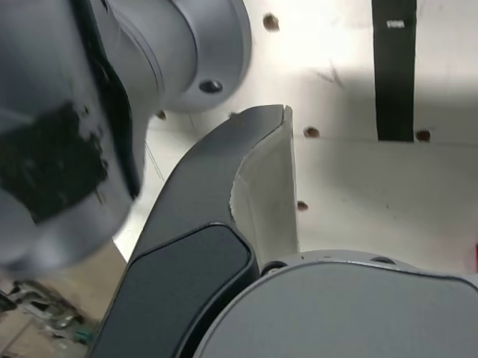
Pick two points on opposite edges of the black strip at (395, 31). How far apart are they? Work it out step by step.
Physical size: about 1.9 cm
Opposite edges: (374, 31), (414, 31)
Apparent size = 414 - 374 = 40 px
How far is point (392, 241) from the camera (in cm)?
25.7
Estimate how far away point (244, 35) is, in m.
0.191
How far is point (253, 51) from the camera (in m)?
0.201
